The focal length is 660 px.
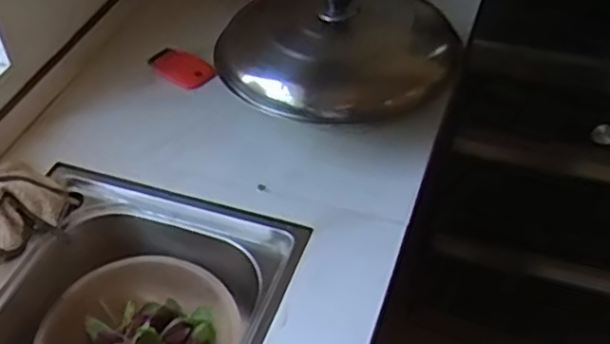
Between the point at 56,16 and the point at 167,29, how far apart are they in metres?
0.215

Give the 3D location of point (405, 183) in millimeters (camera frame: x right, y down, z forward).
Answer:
(126, 16, 870)

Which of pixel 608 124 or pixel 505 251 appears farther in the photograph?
pixel 505 251

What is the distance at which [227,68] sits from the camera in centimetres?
91.8

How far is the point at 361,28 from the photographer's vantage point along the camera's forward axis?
0.901 metres

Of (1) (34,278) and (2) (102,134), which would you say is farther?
(2) (102,134)

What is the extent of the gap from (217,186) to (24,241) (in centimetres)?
26.4

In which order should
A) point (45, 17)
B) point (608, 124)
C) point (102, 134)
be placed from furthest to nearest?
point (45, 17)
point (608, 124)
point (102, 134)

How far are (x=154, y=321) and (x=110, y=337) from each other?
0.248 feet

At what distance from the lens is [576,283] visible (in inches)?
52.56

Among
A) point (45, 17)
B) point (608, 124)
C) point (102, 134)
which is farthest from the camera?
point (45, 17)

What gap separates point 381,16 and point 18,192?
0.535m

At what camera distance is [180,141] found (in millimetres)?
918

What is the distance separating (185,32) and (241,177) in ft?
1.758

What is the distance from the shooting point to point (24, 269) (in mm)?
826

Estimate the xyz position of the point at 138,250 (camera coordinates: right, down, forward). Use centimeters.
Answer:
(-22.5, 10.6, 87.4)

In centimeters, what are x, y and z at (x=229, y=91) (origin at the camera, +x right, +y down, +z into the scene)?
(-10.3, -10.8, 90.0)

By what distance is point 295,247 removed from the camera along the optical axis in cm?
82.5

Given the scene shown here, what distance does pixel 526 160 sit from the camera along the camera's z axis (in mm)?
1162

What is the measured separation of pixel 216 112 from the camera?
0.902 meters

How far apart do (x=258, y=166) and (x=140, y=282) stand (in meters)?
0.231

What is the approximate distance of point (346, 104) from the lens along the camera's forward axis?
0.876 m

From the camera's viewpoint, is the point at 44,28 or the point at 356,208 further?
the point at 44,28
